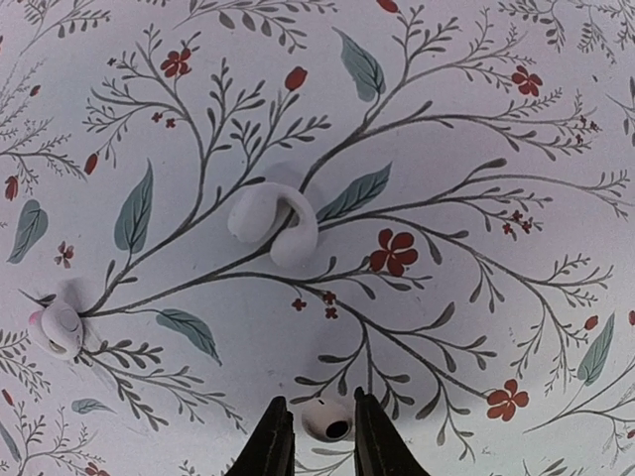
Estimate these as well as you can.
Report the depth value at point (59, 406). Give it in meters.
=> 0.106m
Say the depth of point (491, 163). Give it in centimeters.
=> 10.8cm
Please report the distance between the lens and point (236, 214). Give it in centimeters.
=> 9.6cm
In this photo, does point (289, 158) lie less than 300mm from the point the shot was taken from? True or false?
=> true
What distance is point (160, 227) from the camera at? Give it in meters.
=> 0.108m
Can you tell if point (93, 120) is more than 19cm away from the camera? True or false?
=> false
